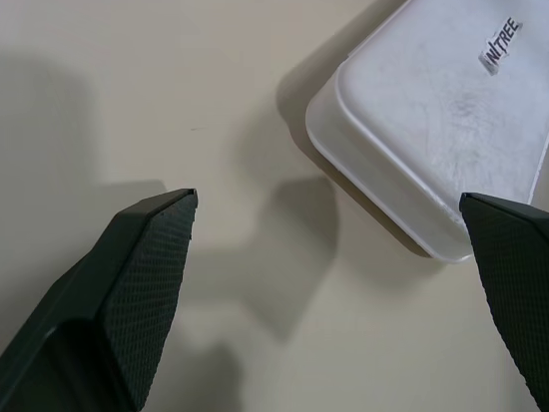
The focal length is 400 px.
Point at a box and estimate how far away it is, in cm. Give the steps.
Pixel: (453, 105)
Endpoints: (383, 23), (537, 177)
Span in pixels = sqrt((537 - 383)^2 + (177 - 23)^2) = 218 px
Physical span: about 8.0 cm
Depth = focal length * physical span / span in pixels = 400 * 8.0 / 218 = 14.7 cm
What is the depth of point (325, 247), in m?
0.133
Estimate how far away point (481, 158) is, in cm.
13.5
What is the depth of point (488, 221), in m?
0.088
